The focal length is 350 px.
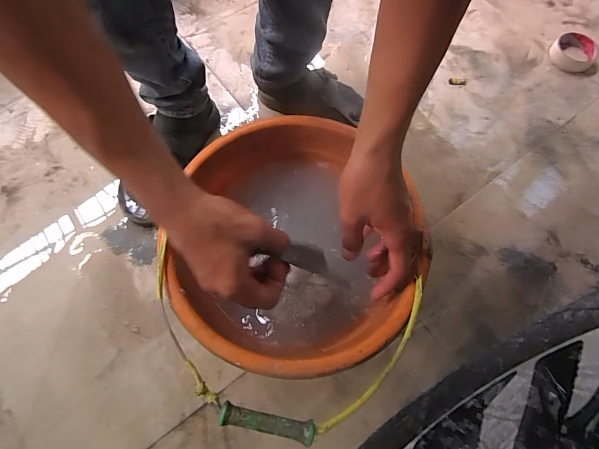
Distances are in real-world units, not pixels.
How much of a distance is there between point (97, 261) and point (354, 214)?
1.465ft

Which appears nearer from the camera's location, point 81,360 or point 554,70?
point 81,360

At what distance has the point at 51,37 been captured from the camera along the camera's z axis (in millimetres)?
209

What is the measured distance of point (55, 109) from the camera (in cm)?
22.9

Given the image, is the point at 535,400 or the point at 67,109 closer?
the point at 67,109

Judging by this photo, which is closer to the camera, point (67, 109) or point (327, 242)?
point (67, 109)

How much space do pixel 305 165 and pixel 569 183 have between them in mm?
518

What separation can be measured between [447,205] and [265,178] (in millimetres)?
334

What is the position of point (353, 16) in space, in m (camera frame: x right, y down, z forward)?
(0.123, -0.473, 0.789)

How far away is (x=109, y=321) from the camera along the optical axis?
1.728 feet

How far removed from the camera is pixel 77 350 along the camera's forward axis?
20.24 inches

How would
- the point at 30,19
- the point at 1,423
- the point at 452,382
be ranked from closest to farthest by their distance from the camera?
the point at 30,19 → the point at 452,382 → the point at 1,423

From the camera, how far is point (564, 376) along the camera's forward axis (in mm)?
305

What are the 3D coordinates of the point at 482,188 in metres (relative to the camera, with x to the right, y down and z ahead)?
(0.328, -0.065, 0.628)

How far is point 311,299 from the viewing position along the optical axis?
411mm

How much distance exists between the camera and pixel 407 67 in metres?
0.259

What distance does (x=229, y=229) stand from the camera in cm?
27.3

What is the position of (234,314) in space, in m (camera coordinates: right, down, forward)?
(-0.073, 0.102, 0.406)

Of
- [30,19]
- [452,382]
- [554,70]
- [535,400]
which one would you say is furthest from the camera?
[554,70]

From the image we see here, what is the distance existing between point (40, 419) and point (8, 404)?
5.0 centimetres

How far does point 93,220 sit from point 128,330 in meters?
0.193

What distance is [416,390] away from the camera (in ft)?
1.605

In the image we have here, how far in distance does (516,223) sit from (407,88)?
457 mm
